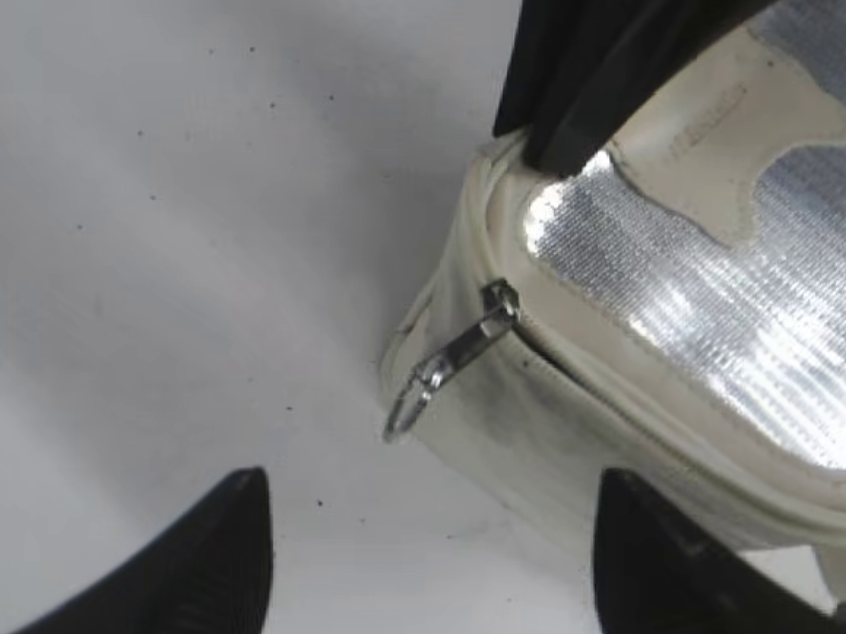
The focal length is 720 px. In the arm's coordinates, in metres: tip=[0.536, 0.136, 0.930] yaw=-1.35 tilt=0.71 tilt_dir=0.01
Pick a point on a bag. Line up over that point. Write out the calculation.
Bag: pixel (661, 313)
Going straight down, the gripper lands at: (345, 553)
Error right in the picture ≈ 0.067 m
Error up in the picture ≈ 0.058 m
Picture right, in the arm's axes = (cos(yaw), sin(yaw)) = (cos(-1.35), sin(-1.35)) = (0.219, -0.976)
Picture up, in the arm's axes = (-sin(yaw), cos(yaw)) = (0.976, 0.219)
Move = error right * picture right + error up * picture up = 0.067 * (0.219, -0.976) + 0.058 * (0.976, 0.219) = (0.071, -0.053) m
New position = tip + move = (0.536, 0.136) + (0.071, -0.053) = (0.607, 0.083) m
Length of the move = sqrt(0.071^2 + (-0.053)^2) = 0.089 m
Lined up before moving (within 0.02 m)? 0.089 >= 0.02, so no
